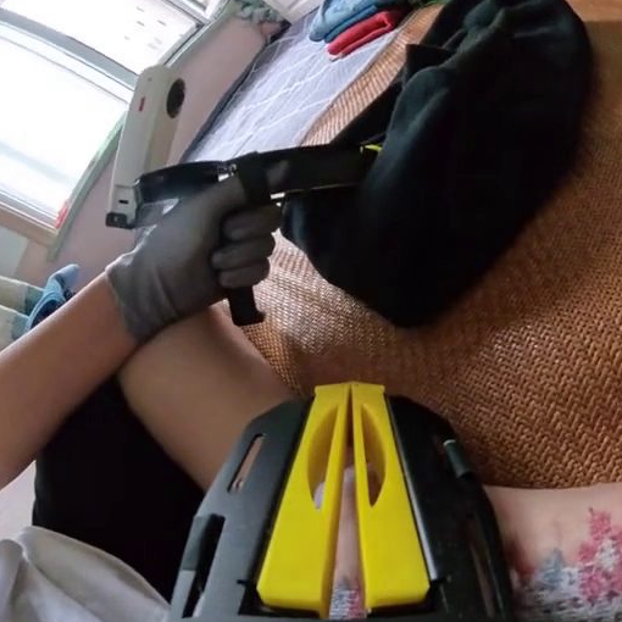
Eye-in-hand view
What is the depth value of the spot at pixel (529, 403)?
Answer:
approximately 126 millimeters
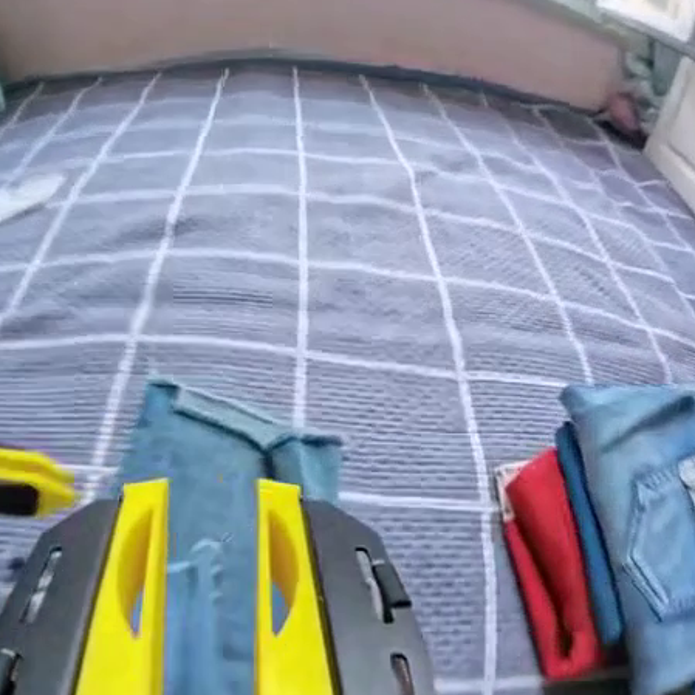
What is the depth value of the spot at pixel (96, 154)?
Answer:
approximately 731 millimeters
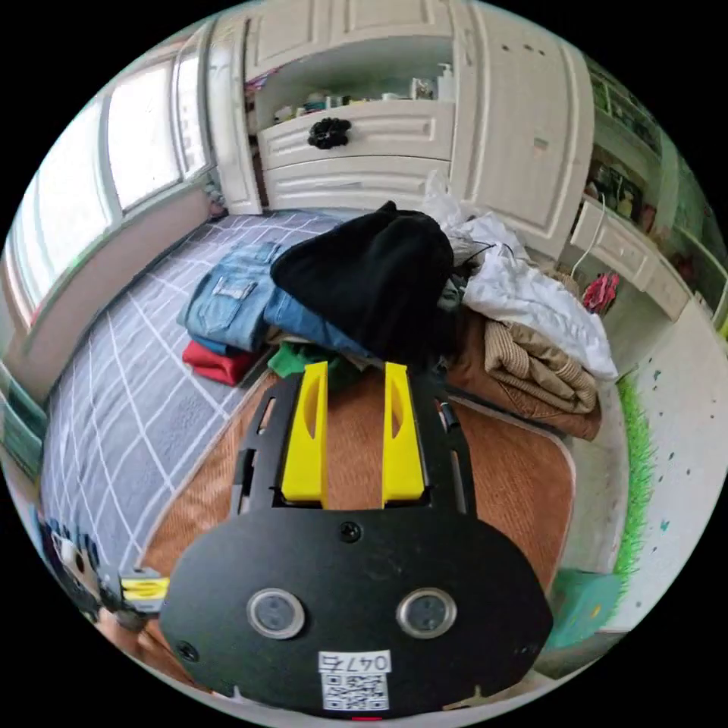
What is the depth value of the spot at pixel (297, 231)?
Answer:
approximately 768 millimeters
